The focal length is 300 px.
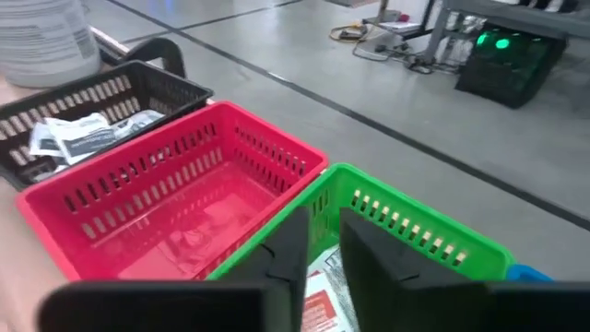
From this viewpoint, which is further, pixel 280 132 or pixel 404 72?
pixel 404 72

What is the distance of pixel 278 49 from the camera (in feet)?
9.383

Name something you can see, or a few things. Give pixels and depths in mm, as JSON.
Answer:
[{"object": "green bin", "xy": [433, 244], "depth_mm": 176}, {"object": "red bin", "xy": [166, 203], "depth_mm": 235}, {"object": "packet", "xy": [317, 304], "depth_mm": 175}]

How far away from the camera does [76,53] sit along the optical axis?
1.172 ft

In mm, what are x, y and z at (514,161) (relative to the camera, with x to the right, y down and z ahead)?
(1262, -28, 1705)

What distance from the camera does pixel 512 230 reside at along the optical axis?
1.325m

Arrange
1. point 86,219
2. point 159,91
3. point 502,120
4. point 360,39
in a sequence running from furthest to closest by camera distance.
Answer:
point 360,39 → point 502,120 → point 159,91 → point 86,219

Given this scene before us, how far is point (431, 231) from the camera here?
0.174 meters

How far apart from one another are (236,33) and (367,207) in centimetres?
330.8

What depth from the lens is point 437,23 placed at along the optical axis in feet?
8.906

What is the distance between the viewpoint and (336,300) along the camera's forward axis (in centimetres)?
17.8

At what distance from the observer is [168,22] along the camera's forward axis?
3207 mm

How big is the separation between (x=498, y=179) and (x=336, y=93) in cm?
119.1

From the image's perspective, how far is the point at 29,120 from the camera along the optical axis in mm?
243

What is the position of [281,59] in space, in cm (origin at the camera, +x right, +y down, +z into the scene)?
(-12.2, -95.9, 267.4)

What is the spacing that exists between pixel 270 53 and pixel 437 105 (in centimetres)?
152.1

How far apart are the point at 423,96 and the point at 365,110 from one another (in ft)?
1.796

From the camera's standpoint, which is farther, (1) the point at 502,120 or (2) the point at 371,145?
(1) the point at 502,120
